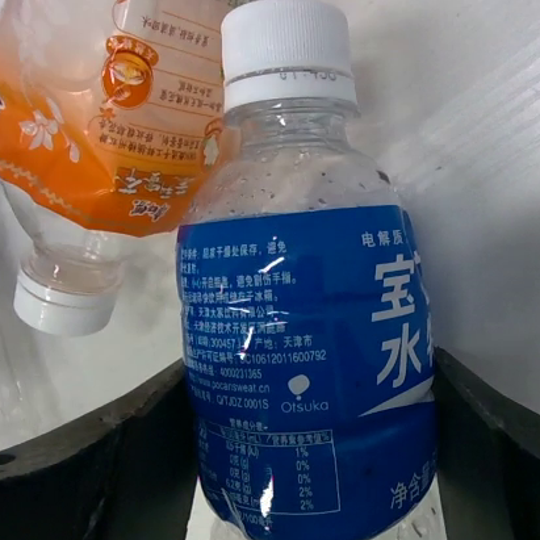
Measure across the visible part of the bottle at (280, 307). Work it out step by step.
Actual size: about 5.5 cm
Edge pixels: (183, 316), (427, 294)
Size in pixels = sqrt((427 - 183)^2 + (316 - 294)^2) = 245 px
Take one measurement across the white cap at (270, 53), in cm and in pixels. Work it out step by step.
Actual size: about 2.8 cm
Edge pixels: (222, 55), (348, 50)
Size in pixels = sqrt((348 - 222)^2 + (55 - 50)^2) = 126 px
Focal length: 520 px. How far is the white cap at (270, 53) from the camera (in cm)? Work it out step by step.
Distance = focal length * actual size / size in pixels = 520 * 2.8 / 126 = 11.6 cm
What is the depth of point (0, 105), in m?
0.140
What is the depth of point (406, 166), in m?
0.148
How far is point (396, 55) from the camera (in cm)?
14.3
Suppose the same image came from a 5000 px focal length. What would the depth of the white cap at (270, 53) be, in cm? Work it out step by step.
Distance = focal length * actual size / size in pixels = 5000 * 2.8 / 126 = 111.1 cm
